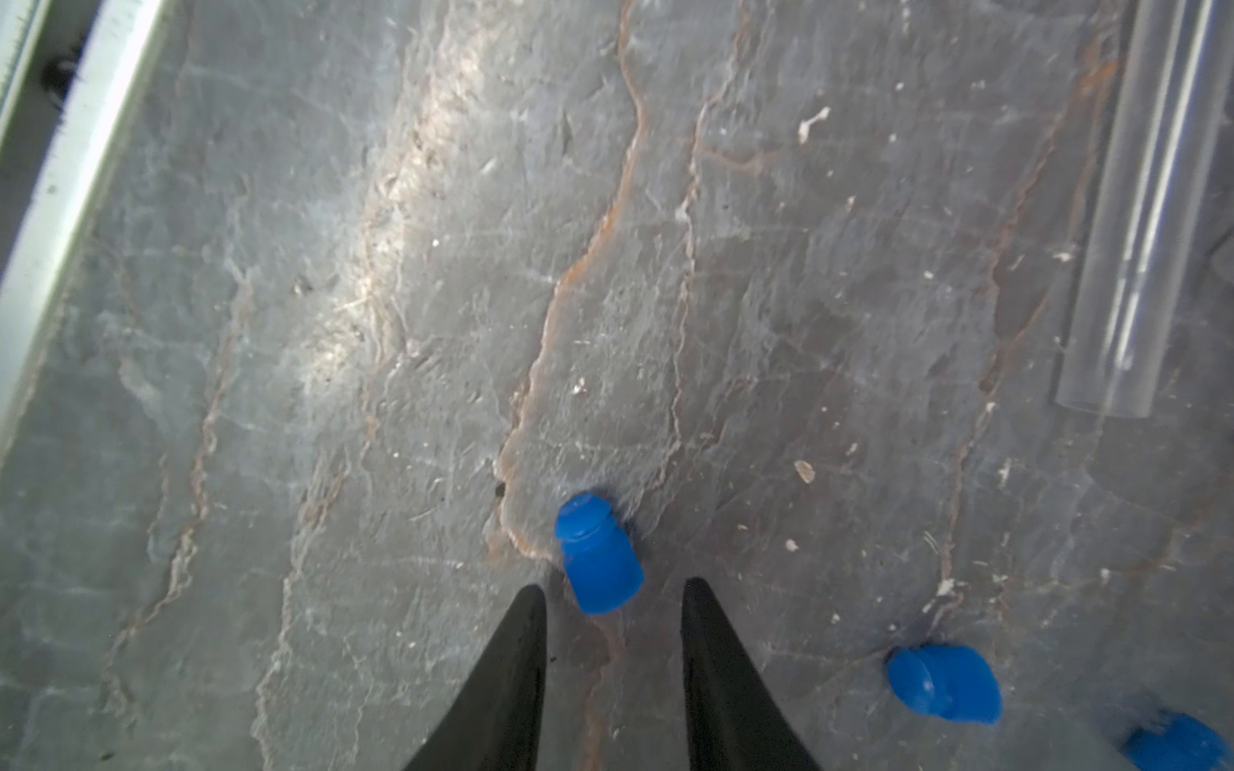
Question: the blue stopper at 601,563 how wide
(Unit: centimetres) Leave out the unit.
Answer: 1.5

